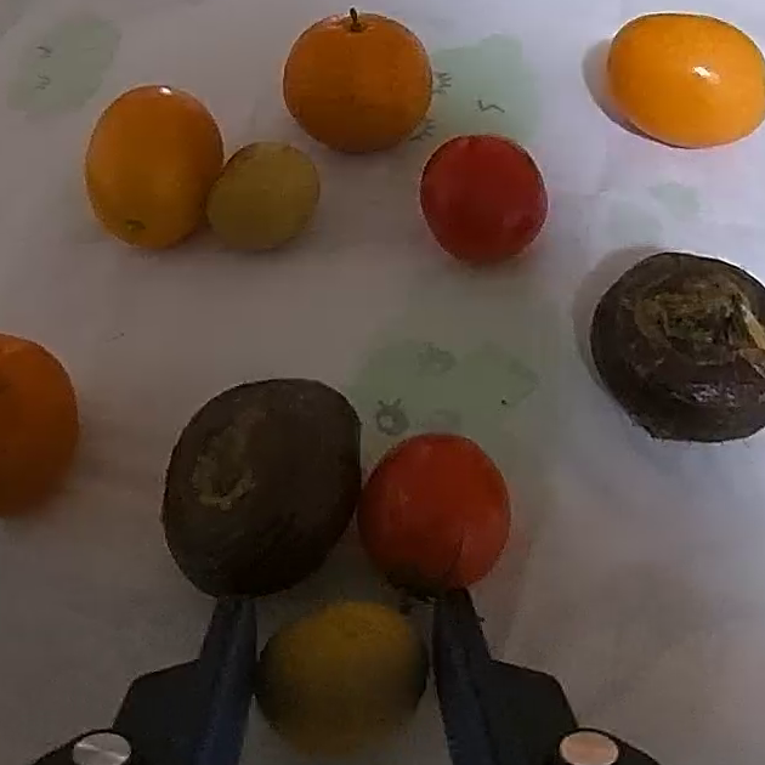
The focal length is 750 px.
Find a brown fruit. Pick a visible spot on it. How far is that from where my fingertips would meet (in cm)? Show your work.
Where the fingertips would meet: at (345, 631), depth ≈ 12.9 cm
Brown fruit: at (260, 485), depth ≈ 12.2 cm
Ahead = object depth - fingertip depth = 12.2 - 12.9 = -0.7 cm
Right of the fingertips ≈ -1.4 cm
Down from the fingertips ≈ -2.7 cm
Distance = √(ahead² + right² + down²) = √((-0.7)² + (-1.4)² + (-2.7)²) = 3.1 cm
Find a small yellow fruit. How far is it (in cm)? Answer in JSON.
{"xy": [338, 675], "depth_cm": 10.9}
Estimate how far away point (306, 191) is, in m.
0.17
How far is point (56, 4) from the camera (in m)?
0.28
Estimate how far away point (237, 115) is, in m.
0.21
